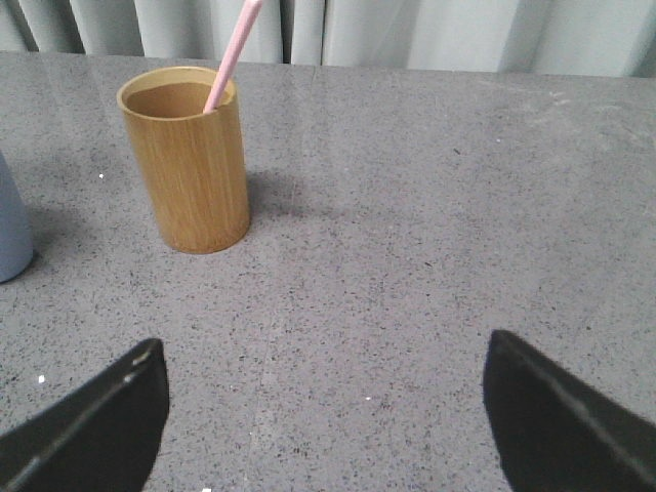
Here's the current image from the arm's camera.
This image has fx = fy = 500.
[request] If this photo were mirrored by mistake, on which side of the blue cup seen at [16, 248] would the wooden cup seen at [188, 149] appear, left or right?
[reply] left
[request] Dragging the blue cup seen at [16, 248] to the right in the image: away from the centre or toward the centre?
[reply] toward the centre
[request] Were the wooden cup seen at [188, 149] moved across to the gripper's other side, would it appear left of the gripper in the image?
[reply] no
